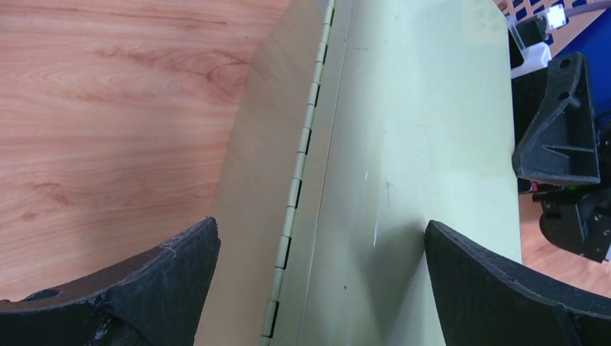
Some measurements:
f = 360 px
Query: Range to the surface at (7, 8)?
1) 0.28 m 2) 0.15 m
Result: 1
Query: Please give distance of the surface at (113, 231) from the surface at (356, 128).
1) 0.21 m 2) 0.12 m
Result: 1
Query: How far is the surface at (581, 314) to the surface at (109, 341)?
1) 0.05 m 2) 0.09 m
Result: 2
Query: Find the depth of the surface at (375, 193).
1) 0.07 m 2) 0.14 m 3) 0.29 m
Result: 2
